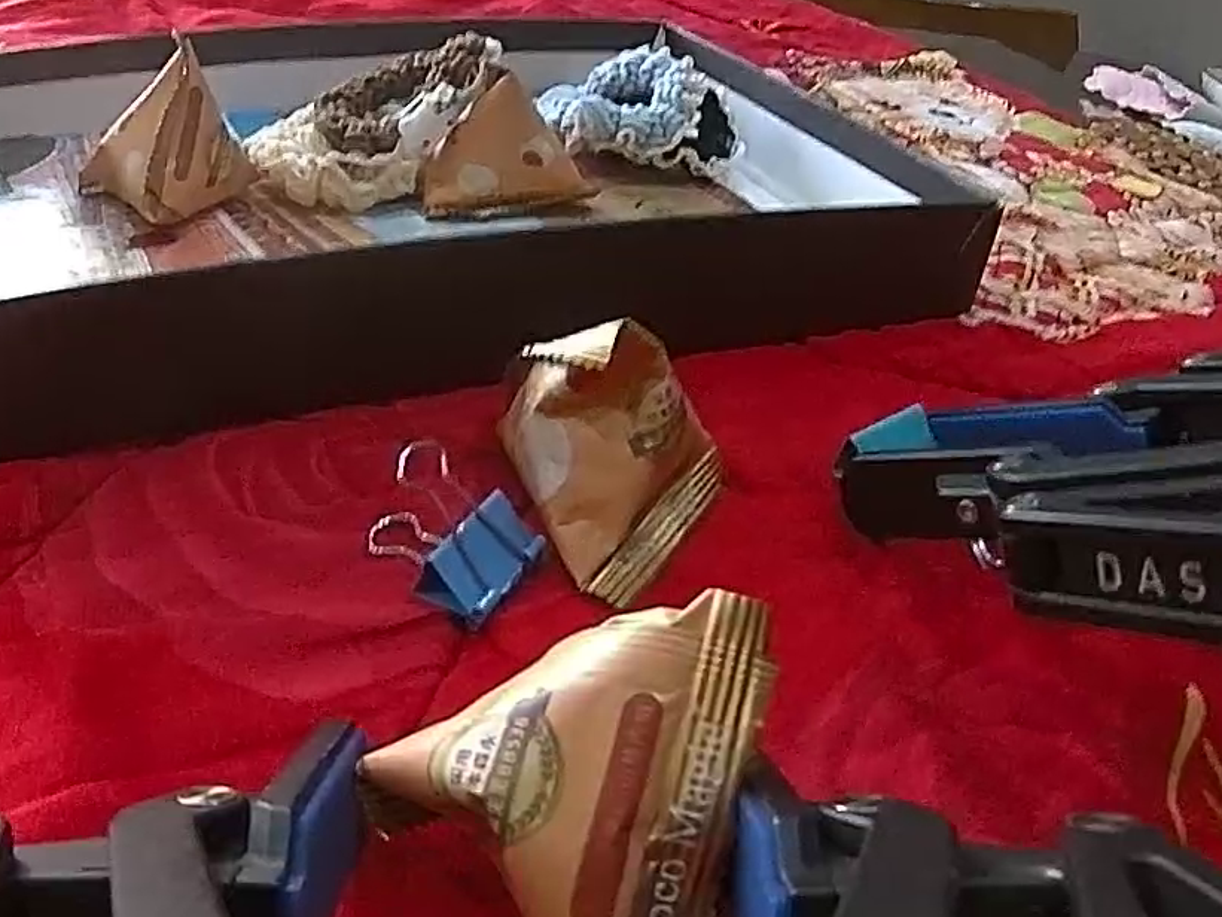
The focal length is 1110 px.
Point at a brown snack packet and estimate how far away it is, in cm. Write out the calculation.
Pixel: (608, 803)
Endpoints: (514, 894), (771, 664)
Size in the image = √((771 - 514)² + (894 - 664)²) = 345 px
Physical size ≈ 4.3 cm
Depth = focal length × physical size / size in the image = 1110 × 4.3 / 345 = 13.8 cm
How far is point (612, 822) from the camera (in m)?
0.127
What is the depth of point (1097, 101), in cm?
76.1
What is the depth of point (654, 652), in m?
0.132
